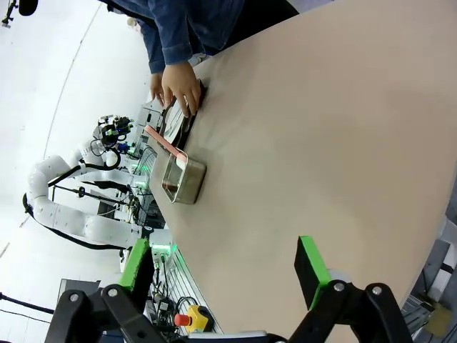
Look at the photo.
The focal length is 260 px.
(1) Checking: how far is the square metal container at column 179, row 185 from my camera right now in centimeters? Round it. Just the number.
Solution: 60
